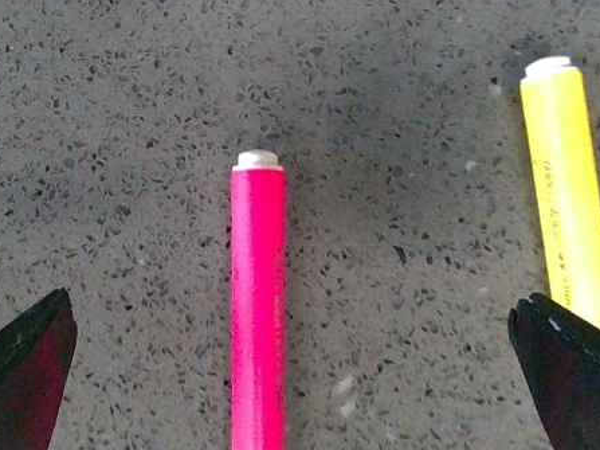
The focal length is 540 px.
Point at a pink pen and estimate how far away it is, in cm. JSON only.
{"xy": [258, 180], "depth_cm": 14.8}
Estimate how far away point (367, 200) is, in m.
0.156
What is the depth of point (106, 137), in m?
0.168
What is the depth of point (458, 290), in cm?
15.1
